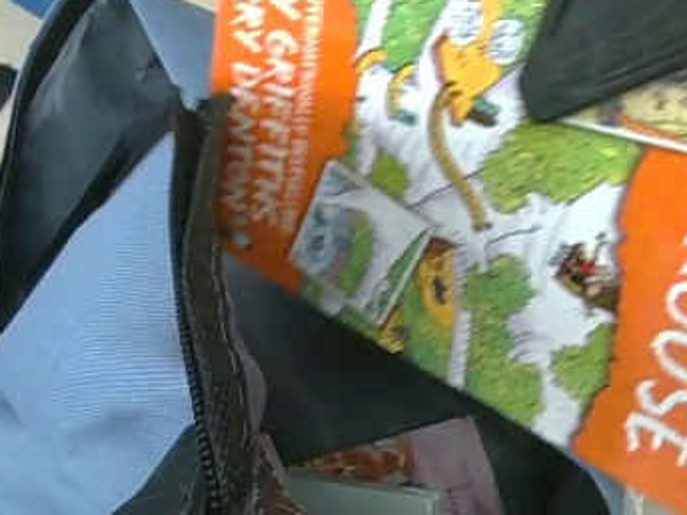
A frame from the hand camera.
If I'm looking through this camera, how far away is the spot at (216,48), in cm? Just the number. 23.9
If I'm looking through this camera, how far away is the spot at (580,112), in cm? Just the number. 19.3
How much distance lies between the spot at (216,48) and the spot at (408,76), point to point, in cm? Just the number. 6.4
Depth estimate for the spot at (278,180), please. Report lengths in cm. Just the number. 24.5
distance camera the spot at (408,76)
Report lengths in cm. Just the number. 21.2
